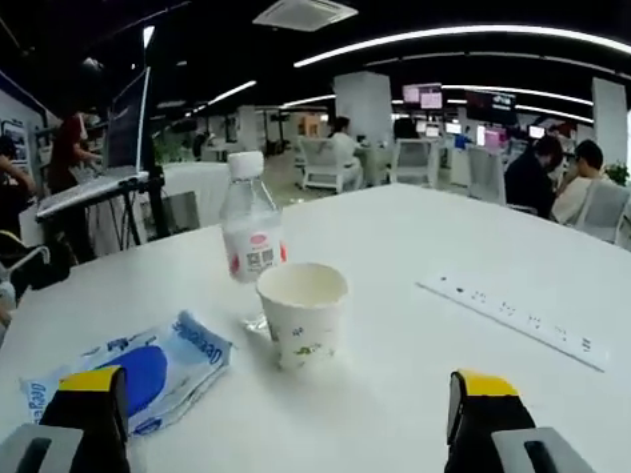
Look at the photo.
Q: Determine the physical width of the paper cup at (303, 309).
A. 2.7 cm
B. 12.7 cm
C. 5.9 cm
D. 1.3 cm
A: C.
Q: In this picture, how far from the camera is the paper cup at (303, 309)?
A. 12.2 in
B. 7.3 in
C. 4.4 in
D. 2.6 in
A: B.
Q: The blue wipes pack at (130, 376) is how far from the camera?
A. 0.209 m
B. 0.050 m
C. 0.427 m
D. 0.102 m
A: A.
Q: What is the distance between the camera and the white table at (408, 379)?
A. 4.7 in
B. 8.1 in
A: B.
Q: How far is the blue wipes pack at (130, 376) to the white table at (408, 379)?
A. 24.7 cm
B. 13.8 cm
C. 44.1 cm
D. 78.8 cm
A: A.
